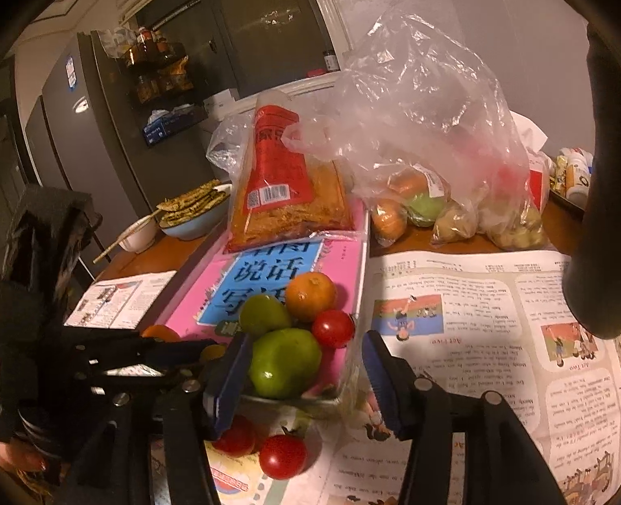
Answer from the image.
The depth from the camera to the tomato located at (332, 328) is 17cm.
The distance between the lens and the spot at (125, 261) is 51cm.
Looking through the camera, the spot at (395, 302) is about 21cm away.
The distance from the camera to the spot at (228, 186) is 54cm.
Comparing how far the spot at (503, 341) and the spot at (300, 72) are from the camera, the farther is the spot at (300, 72).
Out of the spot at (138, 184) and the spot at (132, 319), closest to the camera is the spot at (132, 319).
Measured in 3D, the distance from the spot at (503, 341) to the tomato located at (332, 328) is 14cm.
